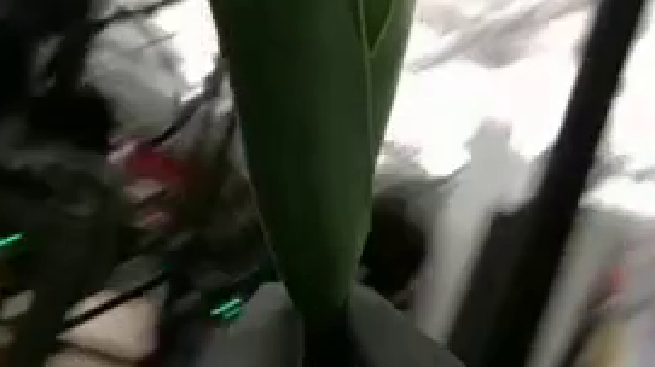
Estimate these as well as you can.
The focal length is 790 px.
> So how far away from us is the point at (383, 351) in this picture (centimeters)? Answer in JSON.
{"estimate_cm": 8.2}
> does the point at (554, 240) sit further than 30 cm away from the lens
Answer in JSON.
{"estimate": true}
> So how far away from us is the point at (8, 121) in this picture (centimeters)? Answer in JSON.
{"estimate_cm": 32.6}
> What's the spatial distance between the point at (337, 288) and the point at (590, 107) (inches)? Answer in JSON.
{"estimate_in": 22.9}
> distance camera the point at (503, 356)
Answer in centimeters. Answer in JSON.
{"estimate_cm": 63.2}
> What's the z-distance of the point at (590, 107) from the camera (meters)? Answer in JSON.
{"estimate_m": 0.637}
